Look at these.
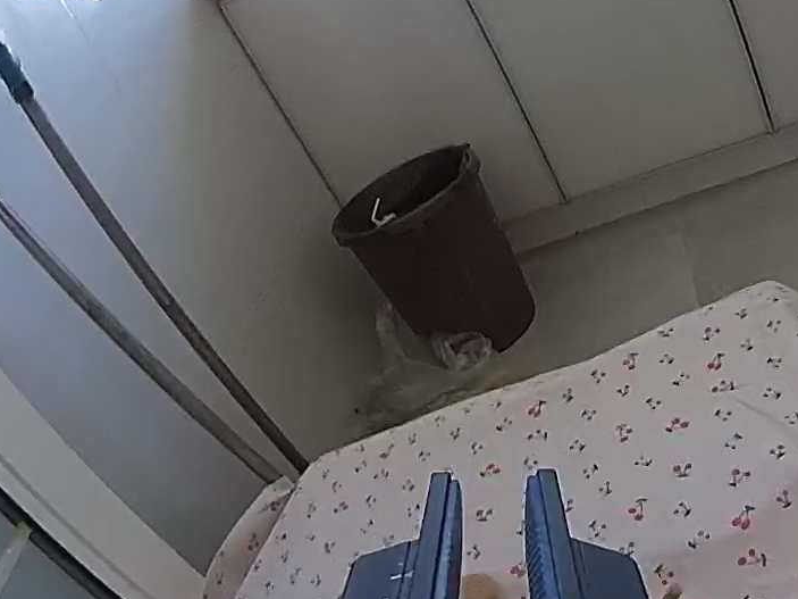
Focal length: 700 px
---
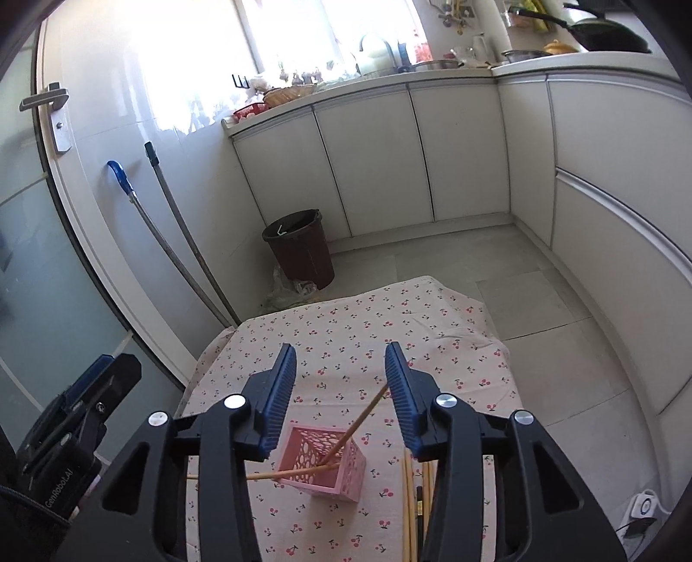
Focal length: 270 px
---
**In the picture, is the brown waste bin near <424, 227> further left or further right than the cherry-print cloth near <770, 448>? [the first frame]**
left

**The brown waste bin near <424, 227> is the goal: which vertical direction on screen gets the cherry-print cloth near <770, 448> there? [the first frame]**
up

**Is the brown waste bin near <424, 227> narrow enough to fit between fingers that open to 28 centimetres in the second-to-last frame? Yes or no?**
Yes

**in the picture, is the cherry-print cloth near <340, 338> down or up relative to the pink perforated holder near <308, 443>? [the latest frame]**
up

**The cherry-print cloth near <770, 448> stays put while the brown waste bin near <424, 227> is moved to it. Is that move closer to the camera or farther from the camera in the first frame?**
closer

